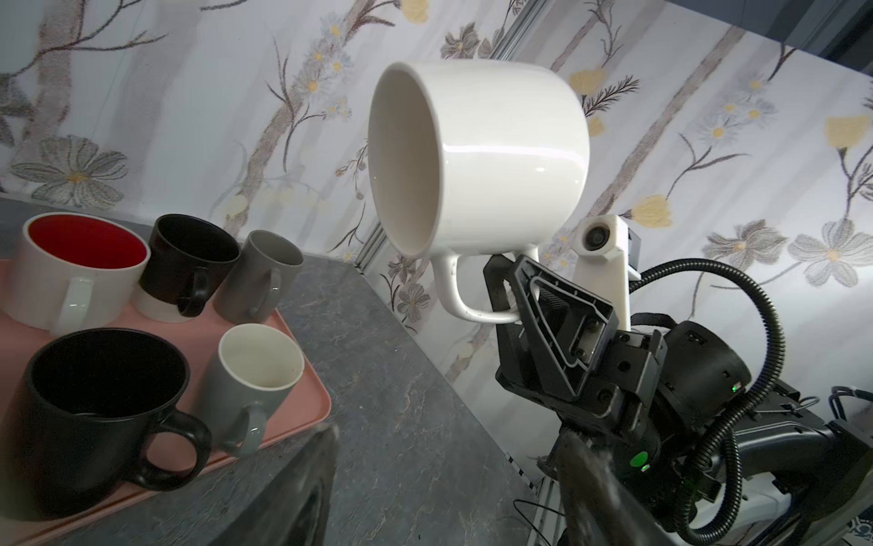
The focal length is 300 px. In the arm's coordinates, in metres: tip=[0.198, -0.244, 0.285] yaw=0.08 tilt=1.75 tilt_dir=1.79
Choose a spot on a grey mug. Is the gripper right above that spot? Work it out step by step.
Grey mug: pixel (257, 279)
Spot straight below the gripper: below the picture
Error right in the picture ≈ -0.177 m
Error up in the picture ≈ 0.326 m
Picture right, in the arm's axes = (cos(yaw), sin(yaw)) = (cos(0.08), sin(0.08)) = (0.997, 0.080)
Picture up, in the arm's axes = (-sin(yaw), cos(yaw)) = (-0.080, 0.997)
Move = error right * picture right + error up * picture up = -0.177 * (0.997, 0.080) + 0.326 * (-0.080, 0.997) = (-0.203, 0.311) m
New position = tip + move = (0.198, -0.244) + (-0.203, 0.311) = (-0.005, 0.067) m
Length of the move = sqrt((-0.203)^2 + 0.311^2) = 0.371 m
Lined up (within 0.02 m)? 0.371 >= 0.02, so no
